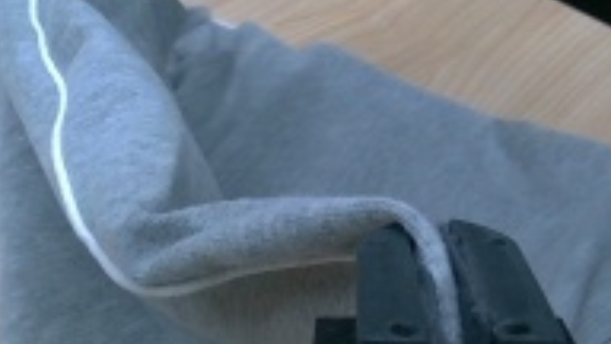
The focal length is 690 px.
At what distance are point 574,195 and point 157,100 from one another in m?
0.204

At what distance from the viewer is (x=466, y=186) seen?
12.93 inches

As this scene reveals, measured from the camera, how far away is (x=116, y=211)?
0.177 m

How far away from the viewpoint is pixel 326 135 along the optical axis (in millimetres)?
347

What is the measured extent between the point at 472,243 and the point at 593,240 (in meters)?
0.223

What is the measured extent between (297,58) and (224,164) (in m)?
0.085

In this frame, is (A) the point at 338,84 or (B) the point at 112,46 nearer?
(B) the point at 112,46

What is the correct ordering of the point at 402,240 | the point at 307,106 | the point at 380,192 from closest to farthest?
the point at 402,240 < the point at 380,192 < the point at 307,106

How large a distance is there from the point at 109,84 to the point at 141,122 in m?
0.019

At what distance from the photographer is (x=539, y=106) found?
0.390 metres

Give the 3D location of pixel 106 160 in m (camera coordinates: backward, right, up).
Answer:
(-0.189, -0.053, 0.003)

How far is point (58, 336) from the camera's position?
246 millimetres

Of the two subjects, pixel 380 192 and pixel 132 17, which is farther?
pixel 380 192

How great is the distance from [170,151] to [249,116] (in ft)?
0.523

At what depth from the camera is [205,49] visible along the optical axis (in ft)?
1.221

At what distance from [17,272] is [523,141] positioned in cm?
23.3

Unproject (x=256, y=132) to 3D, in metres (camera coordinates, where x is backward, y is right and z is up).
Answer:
(-0.345, -0.024, 0.019)

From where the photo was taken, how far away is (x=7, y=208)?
0.255 m

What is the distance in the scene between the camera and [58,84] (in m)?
0.212

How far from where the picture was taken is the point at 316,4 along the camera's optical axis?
44.7cm

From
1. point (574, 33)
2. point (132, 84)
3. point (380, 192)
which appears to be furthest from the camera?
point (574, 33)

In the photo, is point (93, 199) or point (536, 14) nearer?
point (93, 199)

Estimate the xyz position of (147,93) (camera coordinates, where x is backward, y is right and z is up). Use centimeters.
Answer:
(-20.8, -4.6, 2.2)
